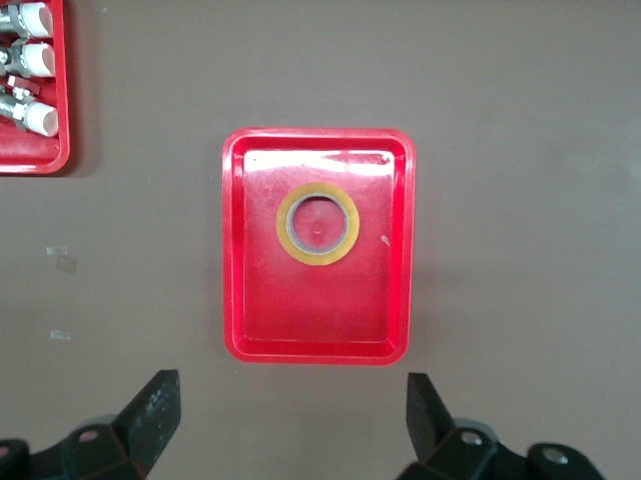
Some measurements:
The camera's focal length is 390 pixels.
The distance between the lens and the tape near (x=314, y=257) is 21.3 inches.
Measured sideways from the fingers, the position of the plain red tray near (x=292, y=310) is 1.2 inches to the left.
Looking down the gripper's axis, the fingertips are behind the plain red tray near (x=292, y=310) by 16.2 inches.
